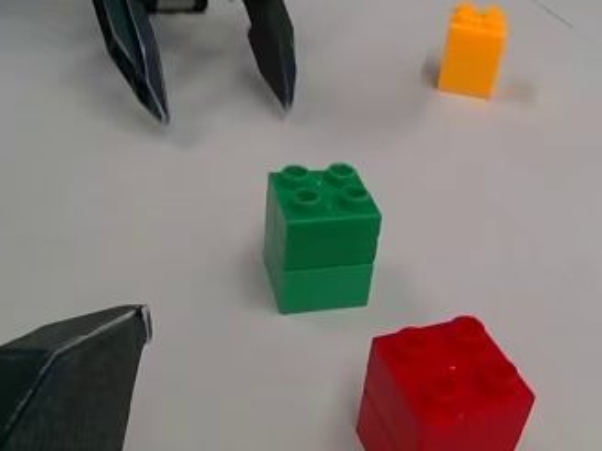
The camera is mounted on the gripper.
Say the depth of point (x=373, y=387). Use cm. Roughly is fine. 18 cm
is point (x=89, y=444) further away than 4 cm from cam Yep
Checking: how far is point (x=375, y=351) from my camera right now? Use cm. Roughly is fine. 18 cm
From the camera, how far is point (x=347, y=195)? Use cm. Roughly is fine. 23 cm
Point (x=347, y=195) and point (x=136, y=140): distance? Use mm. 129 mm
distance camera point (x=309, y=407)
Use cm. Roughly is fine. 21 cm
